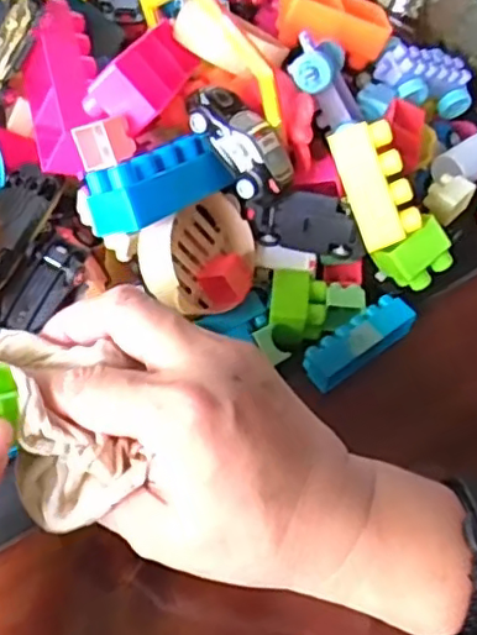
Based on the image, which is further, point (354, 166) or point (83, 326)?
point (354, 166)

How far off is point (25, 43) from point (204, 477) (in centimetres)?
24.1

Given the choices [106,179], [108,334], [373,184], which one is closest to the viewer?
[108,334]

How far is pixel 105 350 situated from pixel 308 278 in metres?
0.142

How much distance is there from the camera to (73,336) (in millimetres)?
279

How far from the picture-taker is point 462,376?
14.79 inches

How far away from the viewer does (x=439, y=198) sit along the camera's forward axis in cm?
39.9

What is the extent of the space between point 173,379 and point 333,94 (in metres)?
0.209

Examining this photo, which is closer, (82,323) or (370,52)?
(82,323)

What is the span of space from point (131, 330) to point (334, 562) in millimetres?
110

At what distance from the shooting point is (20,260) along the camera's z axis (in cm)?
34.1

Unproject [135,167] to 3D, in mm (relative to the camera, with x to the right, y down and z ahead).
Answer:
(-46, -67, 322)

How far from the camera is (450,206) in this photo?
0.395m

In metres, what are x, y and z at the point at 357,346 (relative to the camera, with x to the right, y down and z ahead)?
(0.059, 0.015, 0.356)

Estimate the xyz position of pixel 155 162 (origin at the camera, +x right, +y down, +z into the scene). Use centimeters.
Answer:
(-3.9, -7.1, 33.1)

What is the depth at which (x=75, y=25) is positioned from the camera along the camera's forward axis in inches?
14.56

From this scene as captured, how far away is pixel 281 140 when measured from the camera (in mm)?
358

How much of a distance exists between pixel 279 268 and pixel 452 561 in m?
0.187

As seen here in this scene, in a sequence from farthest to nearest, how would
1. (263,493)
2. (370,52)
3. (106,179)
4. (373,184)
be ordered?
(370,52) → (373,184) → (106,179) → (263,493)

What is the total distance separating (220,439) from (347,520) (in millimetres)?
54

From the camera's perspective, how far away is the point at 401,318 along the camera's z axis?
0.365 m

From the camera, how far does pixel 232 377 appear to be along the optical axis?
0.247 meters
